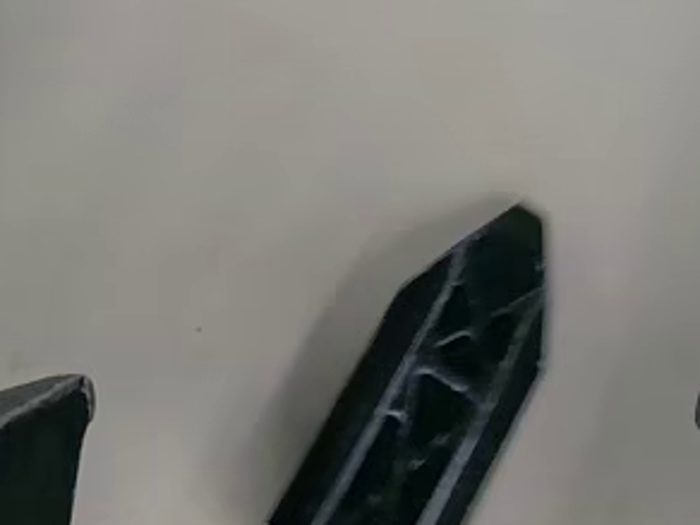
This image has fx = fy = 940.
The distance from the camera to the spot at pixel <341, 173> comes out to 17.0 cm.
From the lens, the spot at pixel <166, 272> is about 16.6 cm away.
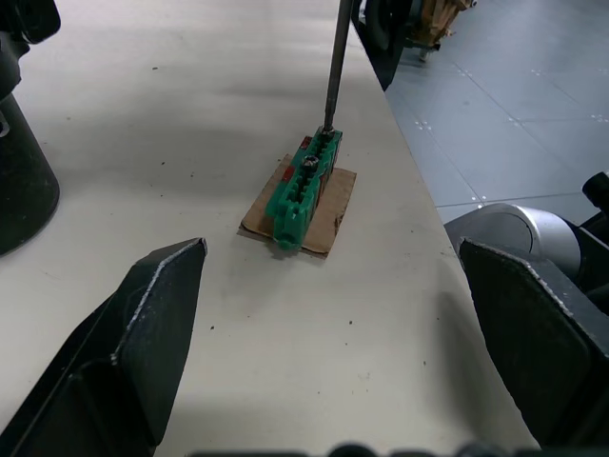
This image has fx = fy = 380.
The distance from the camera to the spot at pixel <478, 338> comes out to 9.9 cm.
From the lens, the spot at pixel <21, 273> is about 10.3 cm away.
